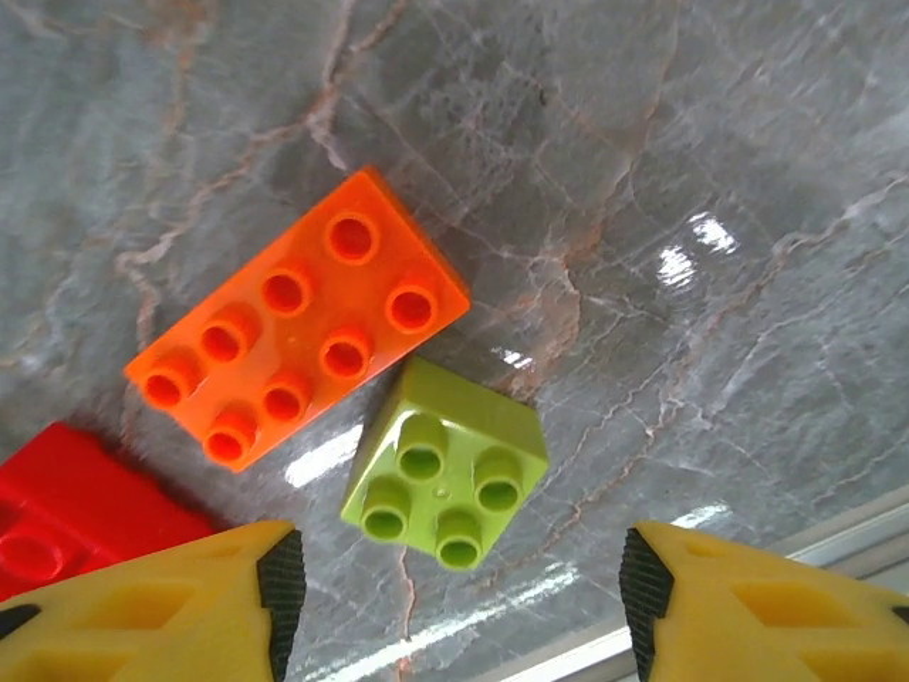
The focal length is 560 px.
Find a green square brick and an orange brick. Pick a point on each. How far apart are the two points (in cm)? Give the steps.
Green square brick: pixel (445, 463), depth ≈ 10.0 cm
Orange brick: pixel (298, 337), depth ≈ 10.4 cm
Offset in the image plane ≈ 3.6 cm
Depth offset = 10.4 - 10.0 = 0.4 cm
Straight-line distance = √(offset in the image plane² + depth offset²) = √(3.6² + 0.4²) = 3.6 cm
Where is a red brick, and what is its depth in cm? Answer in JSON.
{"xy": [58, 513], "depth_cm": 10.6}
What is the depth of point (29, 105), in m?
0.097
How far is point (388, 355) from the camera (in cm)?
10.5
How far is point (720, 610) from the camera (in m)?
0.063
